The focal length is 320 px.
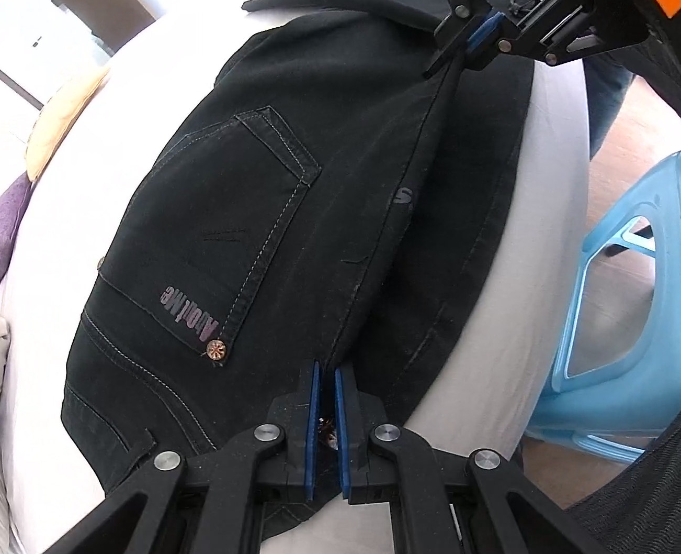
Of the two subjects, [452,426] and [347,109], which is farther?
[347,109]

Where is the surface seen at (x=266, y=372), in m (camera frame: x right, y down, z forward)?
(-0.036, 0.046, 0.149)

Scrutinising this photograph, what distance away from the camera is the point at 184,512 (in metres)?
0.056

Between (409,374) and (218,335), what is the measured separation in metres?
0.100

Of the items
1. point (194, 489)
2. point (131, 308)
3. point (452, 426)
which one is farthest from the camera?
point (131, 308)

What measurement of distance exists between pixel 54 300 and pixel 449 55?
2.092 feet

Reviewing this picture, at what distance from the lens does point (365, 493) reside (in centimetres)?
6.4

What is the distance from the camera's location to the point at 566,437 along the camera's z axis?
345 millimetres

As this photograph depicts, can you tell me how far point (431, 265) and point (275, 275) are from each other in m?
0.081

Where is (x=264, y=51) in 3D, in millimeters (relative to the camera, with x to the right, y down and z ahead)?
(-64, -198, 225)

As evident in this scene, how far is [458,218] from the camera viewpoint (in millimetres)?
158

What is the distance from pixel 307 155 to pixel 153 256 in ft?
0.389

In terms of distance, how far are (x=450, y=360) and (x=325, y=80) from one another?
196mm

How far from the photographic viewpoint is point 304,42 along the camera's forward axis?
0.220 m

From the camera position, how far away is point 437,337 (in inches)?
5.45

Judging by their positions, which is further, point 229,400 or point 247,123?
point 247,123

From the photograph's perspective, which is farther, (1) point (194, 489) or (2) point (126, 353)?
(2) point (126, 353)

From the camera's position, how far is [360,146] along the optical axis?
0.175 metres

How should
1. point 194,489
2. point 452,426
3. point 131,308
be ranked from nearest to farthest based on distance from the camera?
point 194,489 < point 452,426 < point 131,308

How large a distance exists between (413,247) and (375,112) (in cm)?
9.3

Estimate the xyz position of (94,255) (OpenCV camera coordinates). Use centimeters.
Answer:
(-35.8, -3.5, 37.1)

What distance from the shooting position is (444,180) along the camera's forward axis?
6.69 inches

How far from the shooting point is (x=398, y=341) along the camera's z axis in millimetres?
142
